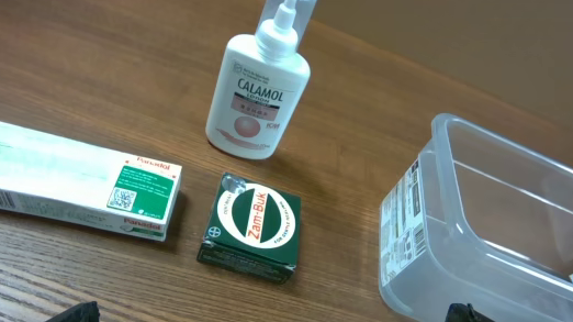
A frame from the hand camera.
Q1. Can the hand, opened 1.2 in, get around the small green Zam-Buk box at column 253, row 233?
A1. No

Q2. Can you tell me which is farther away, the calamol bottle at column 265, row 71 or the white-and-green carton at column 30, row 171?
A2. The more distant is the calamol bottle.

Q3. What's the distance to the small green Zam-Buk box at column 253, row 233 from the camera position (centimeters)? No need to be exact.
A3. About 23 cm.

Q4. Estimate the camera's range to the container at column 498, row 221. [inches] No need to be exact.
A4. Roughly 13 in from the viewpoint.

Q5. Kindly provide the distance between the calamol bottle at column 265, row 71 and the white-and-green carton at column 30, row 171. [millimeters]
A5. It's about 158 mm.

